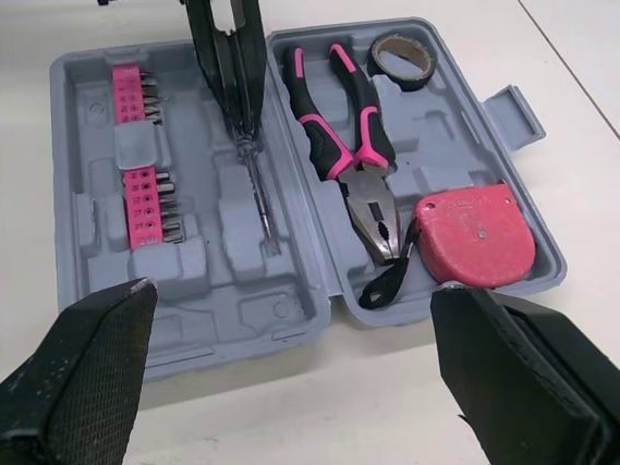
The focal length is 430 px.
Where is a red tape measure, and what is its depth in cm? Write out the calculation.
Pixel: (472, 235)
Edge pixels: (417, 246), (530, 230)
Size in the image = sqrt((530 - 417)^2 + (246 - 230)^2) = 114 px
True size ≈ 5.9 cm
Depth = focal length * true size / size in the image = 430 * 5.9 / 114 = 22.3 cm
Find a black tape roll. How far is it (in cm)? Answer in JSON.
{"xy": [402, 57], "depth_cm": 27.4}
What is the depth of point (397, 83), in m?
0.263
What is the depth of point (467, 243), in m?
0.212
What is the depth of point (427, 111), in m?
0.258
